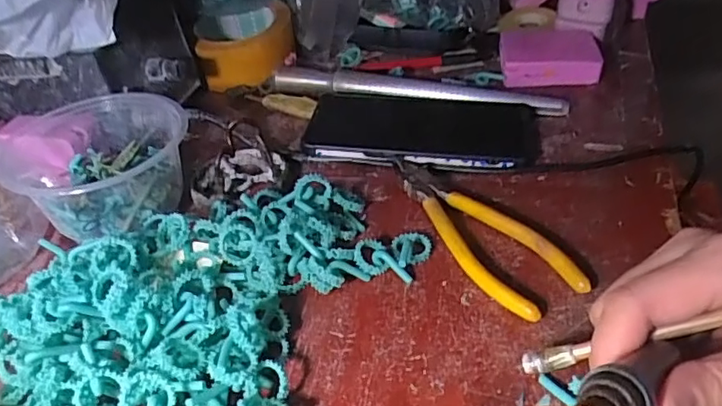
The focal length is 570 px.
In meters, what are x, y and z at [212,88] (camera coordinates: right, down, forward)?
(-0.140, -0.107, 0.543)

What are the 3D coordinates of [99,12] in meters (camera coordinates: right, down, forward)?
(-0.169, -0.123, 0.375)

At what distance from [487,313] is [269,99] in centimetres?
29.0

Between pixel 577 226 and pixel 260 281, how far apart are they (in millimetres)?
197

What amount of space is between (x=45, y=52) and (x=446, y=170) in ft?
0.94

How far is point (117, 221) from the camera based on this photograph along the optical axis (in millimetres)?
357

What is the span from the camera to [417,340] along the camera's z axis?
11.48 inches

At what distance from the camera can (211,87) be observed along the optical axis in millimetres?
542

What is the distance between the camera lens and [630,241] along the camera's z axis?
0.34m

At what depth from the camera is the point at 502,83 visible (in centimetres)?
50.6

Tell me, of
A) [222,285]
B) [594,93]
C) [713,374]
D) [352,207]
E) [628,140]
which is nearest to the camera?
[713,374]

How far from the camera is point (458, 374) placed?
273 mm

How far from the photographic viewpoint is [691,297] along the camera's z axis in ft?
0.71

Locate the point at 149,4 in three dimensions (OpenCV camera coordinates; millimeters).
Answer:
(-162, -151, 443)

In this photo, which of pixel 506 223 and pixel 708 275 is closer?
pixel 708 275

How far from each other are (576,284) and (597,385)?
0.422 feet

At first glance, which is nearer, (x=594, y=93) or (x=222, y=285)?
(x=222, y=285)

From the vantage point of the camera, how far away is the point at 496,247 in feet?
1.13

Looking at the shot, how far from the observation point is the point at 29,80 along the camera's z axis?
422 millimetres

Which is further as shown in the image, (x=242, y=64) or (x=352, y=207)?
(x=242, y=64)

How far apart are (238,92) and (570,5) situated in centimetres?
31.7

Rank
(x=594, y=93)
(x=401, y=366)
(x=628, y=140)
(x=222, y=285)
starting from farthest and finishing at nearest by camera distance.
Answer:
(x=594, y=93)
(x=628, y=140)
(x=222, y=285)
(x=401, y=366)

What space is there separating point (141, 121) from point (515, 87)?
12.17 inches
